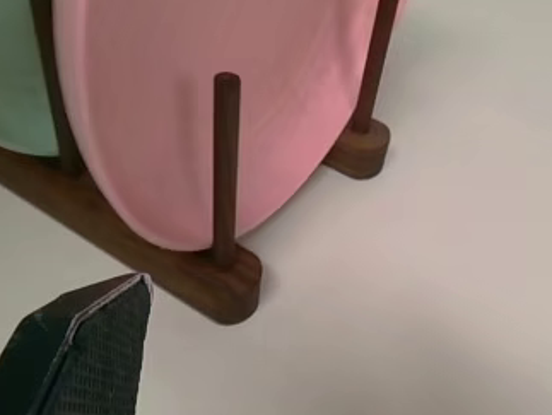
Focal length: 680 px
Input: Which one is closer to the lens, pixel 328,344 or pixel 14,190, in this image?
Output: pixel 328,344
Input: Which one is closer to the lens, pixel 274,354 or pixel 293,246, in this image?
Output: pixel 274,354
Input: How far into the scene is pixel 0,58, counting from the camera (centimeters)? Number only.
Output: 23.4
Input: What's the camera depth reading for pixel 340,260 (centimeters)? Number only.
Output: 26.5
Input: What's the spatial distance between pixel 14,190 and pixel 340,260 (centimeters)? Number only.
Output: 13.7
